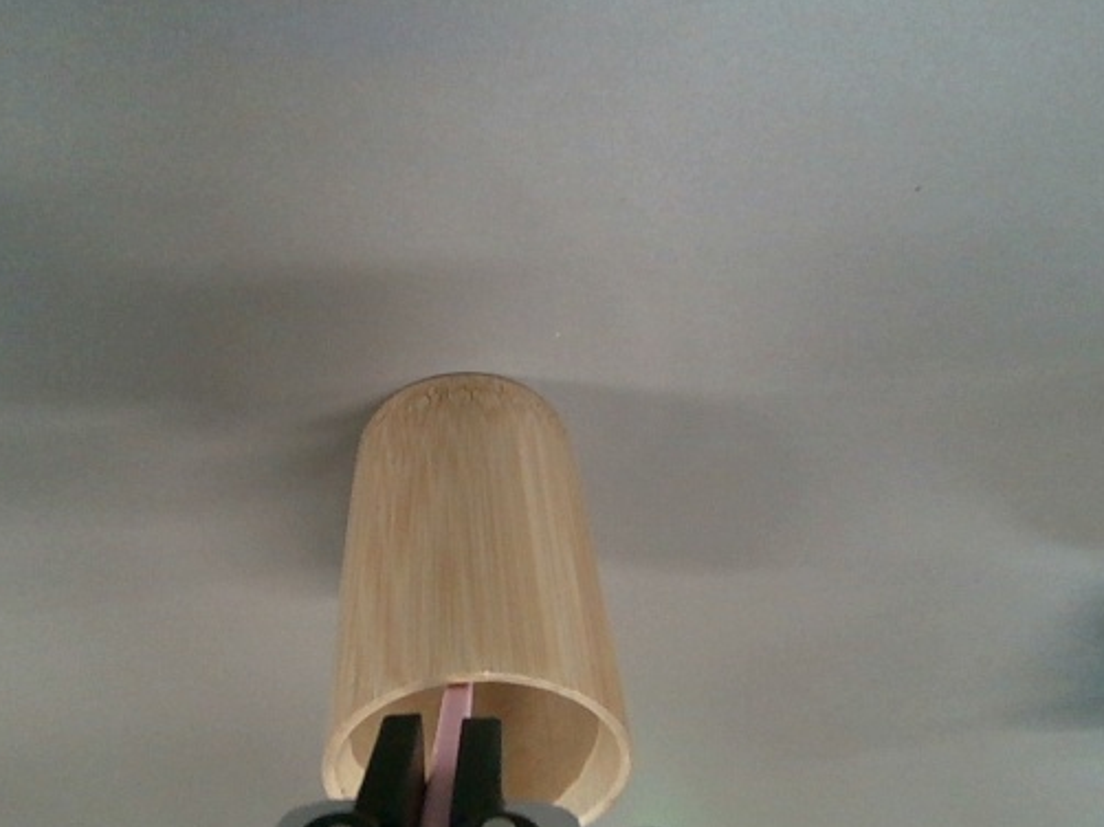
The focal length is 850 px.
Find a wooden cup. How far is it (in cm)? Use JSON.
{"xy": [471, 586], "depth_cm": 21.5}
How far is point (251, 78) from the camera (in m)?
0.230
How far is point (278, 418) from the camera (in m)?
0.300
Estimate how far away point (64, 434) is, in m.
0.301
